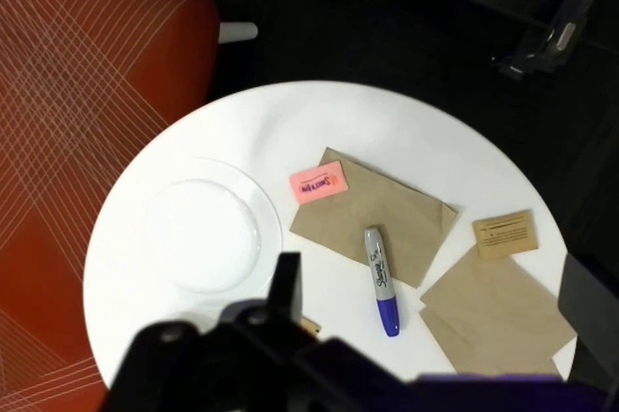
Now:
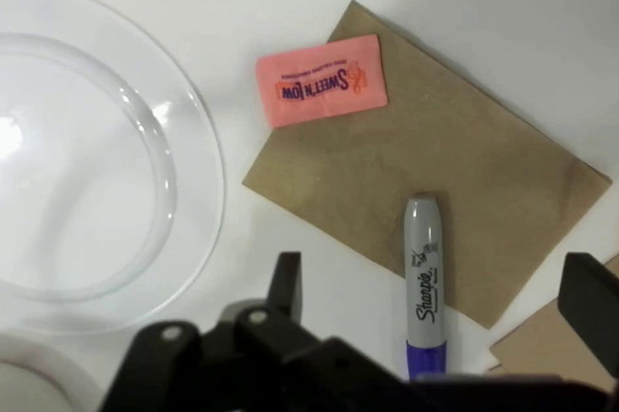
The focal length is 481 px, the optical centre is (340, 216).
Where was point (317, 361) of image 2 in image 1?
on the gripper
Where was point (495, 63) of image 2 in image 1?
[394, 165]
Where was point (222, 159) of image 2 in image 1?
[278, 220]
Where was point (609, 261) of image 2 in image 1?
[470, 249]
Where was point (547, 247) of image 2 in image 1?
[437, 244]
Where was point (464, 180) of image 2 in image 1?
[390, 218]
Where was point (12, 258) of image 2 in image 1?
[190, 274]
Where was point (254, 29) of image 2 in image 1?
[286, 164]
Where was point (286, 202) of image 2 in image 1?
[309, 236]
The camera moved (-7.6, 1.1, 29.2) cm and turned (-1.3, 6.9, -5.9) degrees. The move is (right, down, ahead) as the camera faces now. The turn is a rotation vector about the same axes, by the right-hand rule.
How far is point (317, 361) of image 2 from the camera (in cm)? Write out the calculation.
Match in image 1: it moves with the camera, so can't triangulate
Depth ≈ 9.2 cm
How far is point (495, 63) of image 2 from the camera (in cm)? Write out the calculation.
Match in image 1: (394, 165)
Lens distortion: small
Without the rotation = (394, 165) rotated by (1.3, -6.9, 5.9) degrees = (341, 157)
Shift in x = 341 − 495 = -154 px
Pixels from centre = 341 − 340 = 1 px
Depth = (focal length × move right − pixels from centre × move ahead) / shift = (481 × (-7.6) − 1 × 29.2) / (-154) = (-3655.6 − 29.2) / (-154) = -3684.8 / (-154) = 23.9 cm
